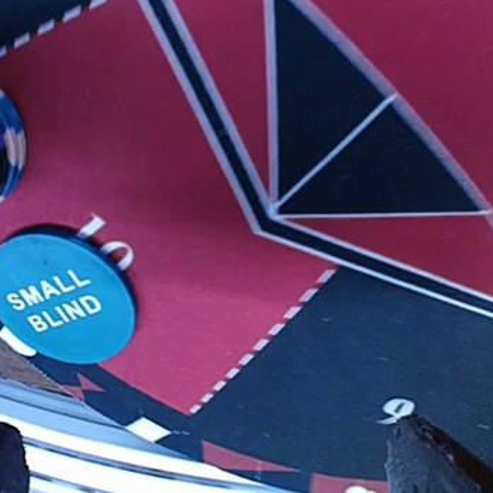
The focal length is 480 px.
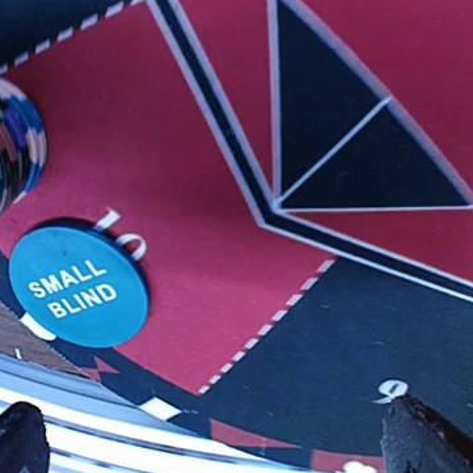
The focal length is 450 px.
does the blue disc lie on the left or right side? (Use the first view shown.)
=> Left
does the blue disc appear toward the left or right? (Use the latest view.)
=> Left
